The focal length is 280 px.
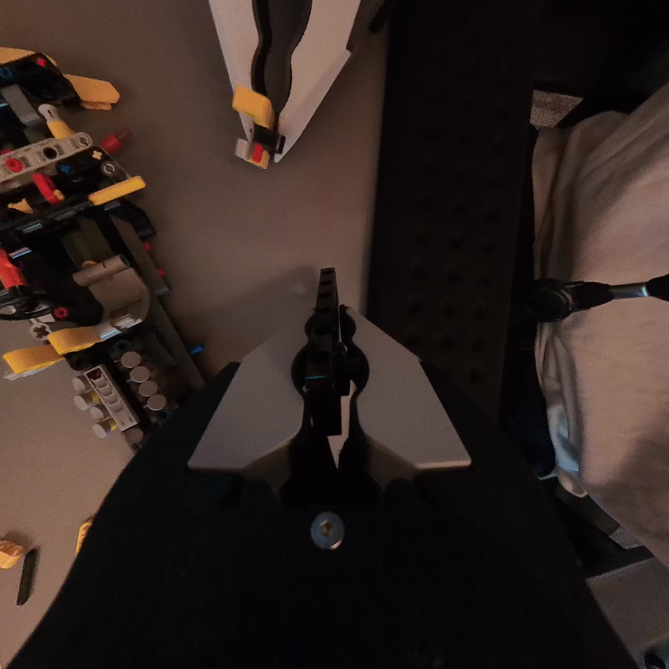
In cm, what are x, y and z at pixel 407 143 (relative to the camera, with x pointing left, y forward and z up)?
(-4.5, 17.3, 11.8)

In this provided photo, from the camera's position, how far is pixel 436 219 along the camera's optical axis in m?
0.178

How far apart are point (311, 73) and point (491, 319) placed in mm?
171

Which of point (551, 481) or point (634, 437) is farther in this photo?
point (551, 481)

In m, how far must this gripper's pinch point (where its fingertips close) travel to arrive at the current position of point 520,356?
0.206

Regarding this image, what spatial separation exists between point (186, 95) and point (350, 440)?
9.43 inches

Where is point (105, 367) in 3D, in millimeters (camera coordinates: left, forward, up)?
(106, 130, -15)

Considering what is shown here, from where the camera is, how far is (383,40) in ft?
0.603

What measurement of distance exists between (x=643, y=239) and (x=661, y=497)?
17.3 centimetres

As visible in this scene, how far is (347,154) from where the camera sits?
18.5 cm

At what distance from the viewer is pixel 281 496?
16.4 cm

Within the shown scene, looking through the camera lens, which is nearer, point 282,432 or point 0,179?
point 282,432

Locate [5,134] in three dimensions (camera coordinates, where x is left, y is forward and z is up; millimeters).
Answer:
(165, 141, 100)

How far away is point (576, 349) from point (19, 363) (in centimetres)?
32.3

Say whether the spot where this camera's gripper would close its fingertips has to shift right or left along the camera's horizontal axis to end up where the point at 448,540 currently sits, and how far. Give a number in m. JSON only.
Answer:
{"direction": "right", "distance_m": 0.020}

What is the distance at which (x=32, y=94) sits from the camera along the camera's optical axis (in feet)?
0.449

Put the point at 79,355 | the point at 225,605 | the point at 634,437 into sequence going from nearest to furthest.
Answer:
the point at 225,605 → the point at 79,355 → the point at 634,437

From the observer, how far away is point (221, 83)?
169 millimetres

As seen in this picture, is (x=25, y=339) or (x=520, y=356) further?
(x=520, y=356)

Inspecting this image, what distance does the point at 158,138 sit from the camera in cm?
16.5

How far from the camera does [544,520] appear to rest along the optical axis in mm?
55

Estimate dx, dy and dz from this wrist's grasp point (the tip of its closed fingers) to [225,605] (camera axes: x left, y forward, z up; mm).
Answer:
(16, -111, -54)

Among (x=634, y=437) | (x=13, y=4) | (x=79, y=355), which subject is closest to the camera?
(x=79, y=355)

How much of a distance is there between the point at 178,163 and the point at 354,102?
0.387ft

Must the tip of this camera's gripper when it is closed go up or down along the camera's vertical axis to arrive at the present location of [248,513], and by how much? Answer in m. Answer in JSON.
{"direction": "down", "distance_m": 0.048}

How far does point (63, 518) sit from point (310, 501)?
5.91 inches

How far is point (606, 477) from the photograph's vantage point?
0.717 ft
